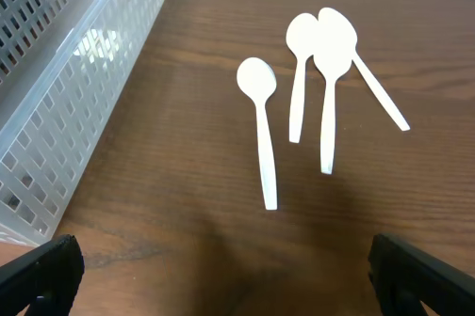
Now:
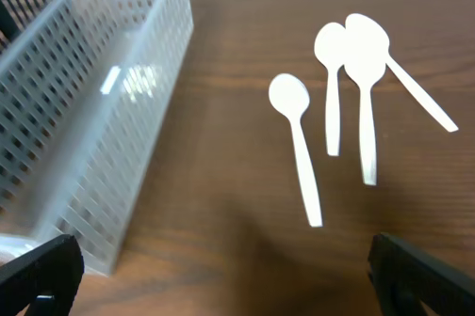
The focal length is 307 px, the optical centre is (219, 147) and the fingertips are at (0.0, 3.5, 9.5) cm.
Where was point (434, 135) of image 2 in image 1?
[388, 132]
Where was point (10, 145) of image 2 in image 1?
out of view
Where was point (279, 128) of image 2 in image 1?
[243, 110]
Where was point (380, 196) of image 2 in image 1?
[334, 184]
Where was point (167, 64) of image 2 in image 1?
[133, 30]
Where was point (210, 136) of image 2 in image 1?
[172, 111]
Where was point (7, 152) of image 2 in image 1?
out of view
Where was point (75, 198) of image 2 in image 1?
[13, 157]
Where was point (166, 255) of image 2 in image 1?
[113, 229]
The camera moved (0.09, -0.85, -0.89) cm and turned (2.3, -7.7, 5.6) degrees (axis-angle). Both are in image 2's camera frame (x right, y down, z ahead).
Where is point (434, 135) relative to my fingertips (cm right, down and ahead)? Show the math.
Same point in image 1: (388, 132)
Lens distortion: small
With the camera's turn undone = (388, 132) rotated by (-2.3, 7.7, -5.6) degrees = (444, 124)
Parallax in y = 124 - 135 = -11 px
Pixels from centre = 124 - 147 = -23 px
Depth = (focal length * move down - pixels from centre * move ahead) / parallax = (307 * (-0.85) - (-23) * (-0.89)) / (-11) = (-260.95 - 20.47) / (-11) = -281.42 / (-11) = 25.6 cm
Right of the camera ~ 18.1 cm
Down from the camera ~ -1.0 cm
From the fingertips = (right, down, depth) - fingertips = (18.1, -1.0, 25.6) - (0.0, 3.5, 9.5) = (18.1, -4.5, 16.1) cm
Between the fingers? no
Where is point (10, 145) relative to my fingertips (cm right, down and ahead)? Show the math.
Same point in image 1: out of view, so can't triangulate
Depth ~ 26.1 cm
Right of the camera ~ -18.0 cm
Down from the camera ~ -0.2 cm
From the fingertips = (right, down, depth) - fingertips = (-18.0, -0.2, 26.1) - (0.0, 3.5, 9.5) = (-18.0, -3.7, 16.6) cm
Between the fingers? no
